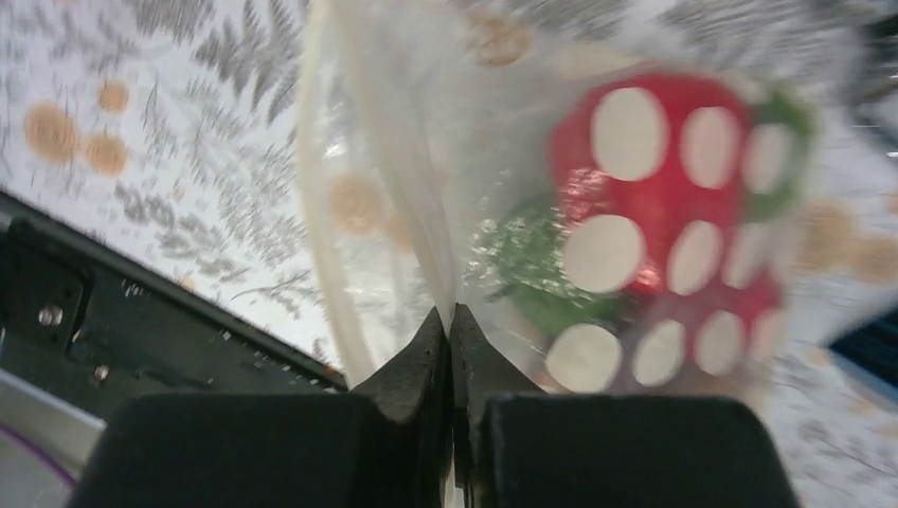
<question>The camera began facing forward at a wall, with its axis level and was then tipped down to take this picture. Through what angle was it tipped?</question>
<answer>77 degrees</answer>
